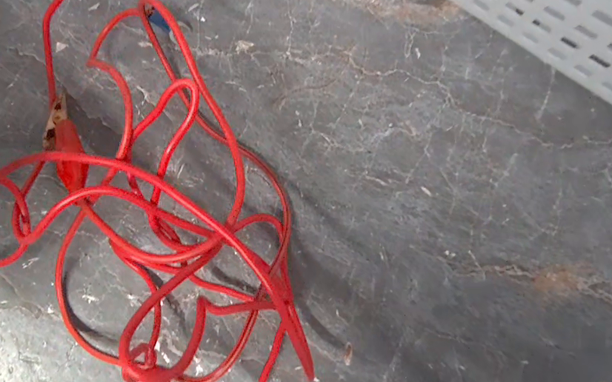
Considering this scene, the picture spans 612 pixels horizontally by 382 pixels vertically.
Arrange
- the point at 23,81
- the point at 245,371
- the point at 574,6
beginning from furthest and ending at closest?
the point at 23,81 > the point at 245,371 > the point at 574,6

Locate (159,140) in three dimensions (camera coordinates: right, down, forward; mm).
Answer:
(-66, -21, 213)

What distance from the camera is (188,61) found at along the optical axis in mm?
209

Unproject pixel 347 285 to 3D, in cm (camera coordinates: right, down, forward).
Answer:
(1.4, 3.4, 20.3)

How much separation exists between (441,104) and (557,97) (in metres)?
0.044

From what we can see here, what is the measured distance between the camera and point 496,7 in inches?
7.69

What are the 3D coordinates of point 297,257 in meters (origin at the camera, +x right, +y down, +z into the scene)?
(-0.005, 0.025, 0.205)

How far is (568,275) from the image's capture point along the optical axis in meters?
0.206

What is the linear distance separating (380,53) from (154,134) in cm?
10.4

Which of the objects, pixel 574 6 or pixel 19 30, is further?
pixel 19 30

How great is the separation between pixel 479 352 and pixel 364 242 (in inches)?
2.16

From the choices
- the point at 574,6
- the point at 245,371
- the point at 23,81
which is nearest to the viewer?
the point at 574,6

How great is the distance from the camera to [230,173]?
21.0cm

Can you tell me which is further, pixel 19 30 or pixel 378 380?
pixel 19 30

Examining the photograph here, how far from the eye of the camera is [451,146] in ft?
0.703

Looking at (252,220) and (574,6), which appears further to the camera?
(252,220)

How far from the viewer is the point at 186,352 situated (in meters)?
0.192

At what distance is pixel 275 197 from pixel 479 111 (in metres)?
0.089

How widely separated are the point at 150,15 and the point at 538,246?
0.187 m

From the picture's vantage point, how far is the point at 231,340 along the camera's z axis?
19.8cm

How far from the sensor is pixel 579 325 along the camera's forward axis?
203 mm

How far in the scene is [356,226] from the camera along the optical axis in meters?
0.208

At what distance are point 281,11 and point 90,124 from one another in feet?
0.326
